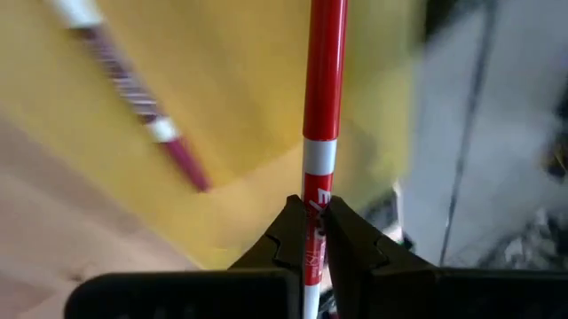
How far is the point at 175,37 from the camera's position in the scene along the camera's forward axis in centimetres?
13.8

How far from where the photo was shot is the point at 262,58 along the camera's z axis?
0.545 feet

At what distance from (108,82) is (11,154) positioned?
0.198ft

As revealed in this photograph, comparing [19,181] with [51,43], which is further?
[19,181]

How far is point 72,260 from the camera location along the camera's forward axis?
20.0 cm

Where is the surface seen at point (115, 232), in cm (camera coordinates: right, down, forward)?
(-12.2, 5.2, 20.2)

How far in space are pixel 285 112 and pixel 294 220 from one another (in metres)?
0.124

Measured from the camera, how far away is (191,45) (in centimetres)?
14.4

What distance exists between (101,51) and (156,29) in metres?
0.027

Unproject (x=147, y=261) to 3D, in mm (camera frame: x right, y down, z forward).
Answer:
(-116, 84, 237)

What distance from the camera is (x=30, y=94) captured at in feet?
0.425

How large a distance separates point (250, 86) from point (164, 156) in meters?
0.070

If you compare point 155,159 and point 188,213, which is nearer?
point 155,159

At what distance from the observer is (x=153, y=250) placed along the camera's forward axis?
0.757ft

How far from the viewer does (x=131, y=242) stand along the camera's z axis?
0.215 meters

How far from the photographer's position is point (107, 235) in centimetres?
20.1

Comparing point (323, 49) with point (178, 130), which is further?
point (178, 130)
